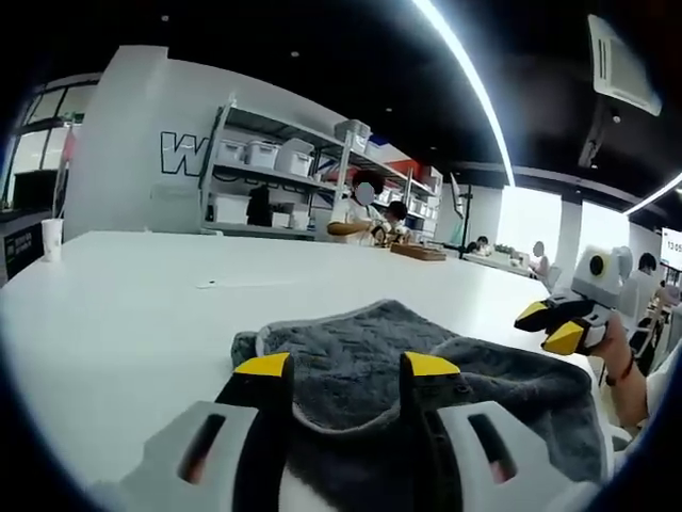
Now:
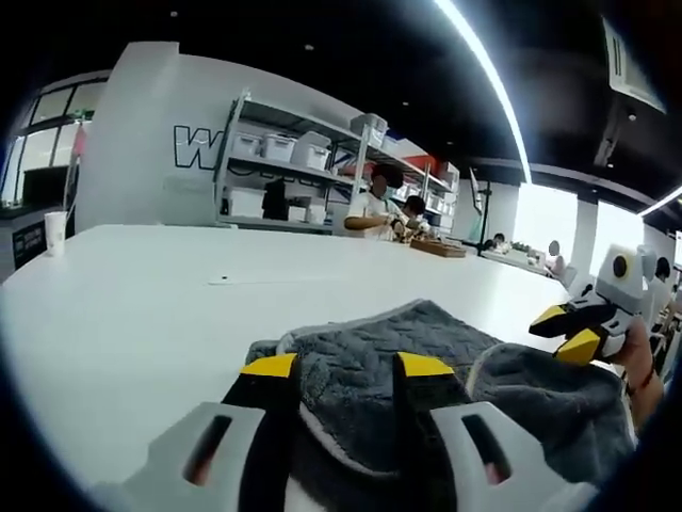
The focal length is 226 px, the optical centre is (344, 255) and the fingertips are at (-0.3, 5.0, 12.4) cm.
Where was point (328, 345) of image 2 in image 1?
[300, 336]
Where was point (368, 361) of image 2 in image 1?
[333, 349]
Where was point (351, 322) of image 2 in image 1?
[320, 319]
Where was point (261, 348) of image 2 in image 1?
[243, 337]
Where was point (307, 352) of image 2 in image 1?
[282, 342]
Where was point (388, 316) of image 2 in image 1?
[355, 314]
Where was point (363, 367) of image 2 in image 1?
[328, 354]
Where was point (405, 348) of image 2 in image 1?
[367, 340]
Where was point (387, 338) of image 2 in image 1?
[351, 332]
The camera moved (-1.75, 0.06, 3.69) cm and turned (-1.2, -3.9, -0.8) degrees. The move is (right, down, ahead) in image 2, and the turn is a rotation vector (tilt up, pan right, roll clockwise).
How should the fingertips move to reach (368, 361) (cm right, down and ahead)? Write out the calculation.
Same point in image 1: (333, 349)
Lens distortion: too large to triangulate
Depth by eye ≈ 16.0 cm
Right of the camera ≈ 1.8 cm
Down from the camera ≈ 8.2 cm
Offset = (right, down, depth) - fingertips = (1.8, 8.2, 16.0) - (-0.3, 5.0, 12.4) = (2.1, 3.2, 3.6) cm
Between the fingers? no
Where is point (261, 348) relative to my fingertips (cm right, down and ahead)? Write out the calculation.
Same point in image 1: (243, 337)
Lens distortion: too large to triangulate
Depth by eye ≈ 14.3 cm
Right of the camera ≈ -5.9 cm
Down from the camera ≈ 6.6 cm
Offset = (right, down, depth) - fingertips = (-5.9, 6.6, 14.3) - (-0.3, 5.0, 12.4) = (-5.6, 1.6, 1.9) cm
Between the fingers? no
